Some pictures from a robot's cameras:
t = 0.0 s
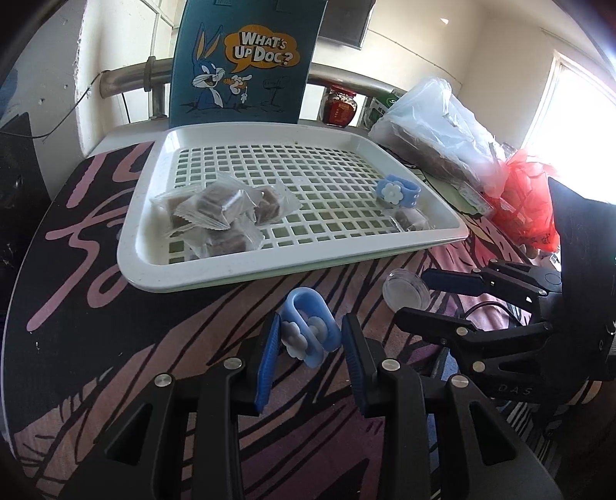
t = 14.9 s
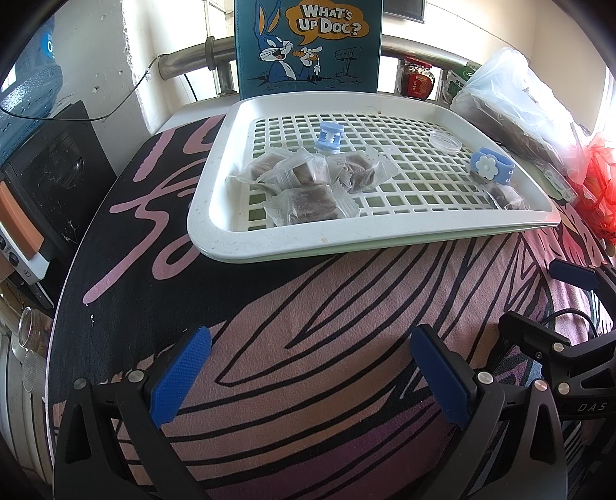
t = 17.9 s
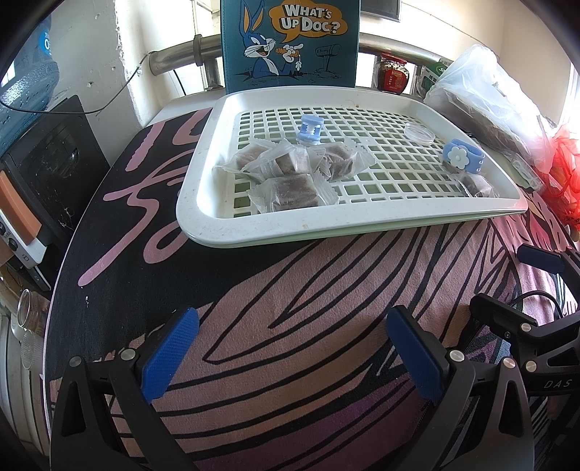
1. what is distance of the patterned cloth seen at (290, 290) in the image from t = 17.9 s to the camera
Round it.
From where the picture was taken, the patterned cloth seen at (290, 290) in the image from t = 17.9 s is about 12 cm away.
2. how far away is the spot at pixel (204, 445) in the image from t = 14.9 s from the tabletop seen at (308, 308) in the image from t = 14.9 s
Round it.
The spot at pixel (204, 445) in the image from t = 14.9 s lies at a distance from the tabletop seen at (308, 308) in the image from t = 14.9 s of about 9 cm.
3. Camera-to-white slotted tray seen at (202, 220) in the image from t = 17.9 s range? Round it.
Judging by eye, the white slotted tray seen at (202, 220) in the image from t = 17.9 s is 11 cm from the camera.
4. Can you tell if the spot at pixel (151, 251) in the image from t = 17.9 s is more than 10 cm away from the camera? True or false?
true
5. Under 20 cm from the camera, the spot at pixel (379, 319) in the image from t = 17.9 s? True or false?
true
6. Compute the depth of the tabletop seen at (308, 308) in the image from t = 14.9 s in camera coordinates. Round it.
The camera is separated from the tabletop seen at (308, 308) in the image from t = 14.9 s by 12 cm.
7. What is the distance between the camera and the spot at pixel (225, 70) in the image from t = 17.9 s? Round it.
The estimated depth of the spot at pixel (225, 70) in the image from t = 17.9 s from the camera is 30 cm.
